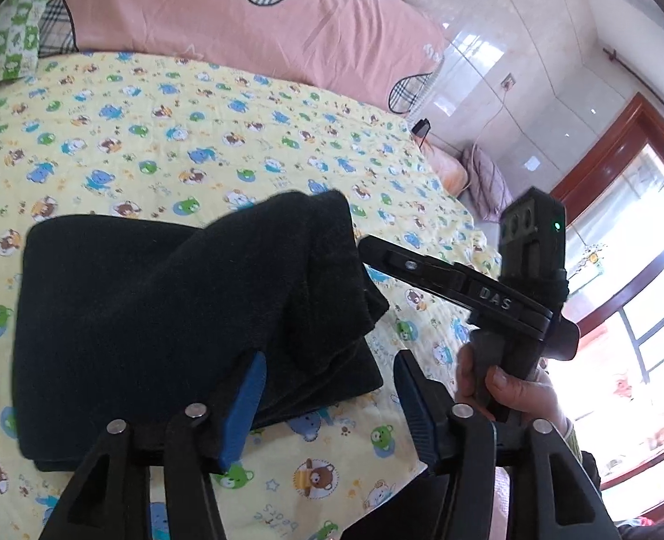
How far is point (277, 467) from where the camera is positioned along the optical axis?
15.8cm

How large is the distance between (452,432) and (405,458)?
0.575 feet

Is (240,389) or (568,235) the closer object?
(240,389)

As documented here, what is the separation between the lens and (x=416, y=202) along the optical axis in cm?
51.8

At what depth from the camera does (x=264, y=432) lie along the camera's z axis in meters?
0.168

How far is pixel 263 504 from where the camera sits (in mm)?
138

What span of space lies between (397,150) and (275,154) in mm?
375

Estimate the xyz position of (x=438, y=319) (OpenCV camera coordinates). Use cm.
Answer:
(12.8, 5.9, 32.4)

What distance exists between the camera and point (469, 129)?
127.9cm

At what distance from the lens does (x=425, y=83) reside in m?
0.730

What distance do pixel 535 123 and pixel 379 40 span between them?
4.990ft

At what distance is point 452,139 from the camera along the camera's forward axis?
132.2cm

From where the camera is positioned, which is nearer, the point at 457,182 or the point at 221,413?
the point at 221,413

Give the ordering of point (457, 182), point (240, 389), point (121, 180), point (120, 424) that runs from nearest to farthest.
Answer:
point (120, 424), point (240, 389), point (121, 180), point (457, 182)

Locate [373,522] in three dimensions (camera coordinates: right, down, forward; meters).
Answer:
(0.033, 0.197, 0.158)

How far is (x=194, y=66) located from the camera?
0.390 meters

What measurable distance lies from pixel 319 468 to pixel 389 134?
2.435ft

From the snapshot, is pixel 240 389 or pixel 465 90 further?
pixel 465 90

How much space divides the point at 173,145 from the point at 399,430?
0.402 m

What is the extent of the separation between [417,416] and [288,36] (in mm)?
676

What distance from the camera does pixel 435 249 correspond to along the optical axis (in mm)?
451

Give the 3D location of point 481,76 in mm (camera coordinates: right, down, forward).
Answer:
(709, -922, 995)

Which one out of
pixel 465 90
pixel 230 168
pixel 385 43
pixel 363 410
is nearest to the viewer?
pixel 363 410
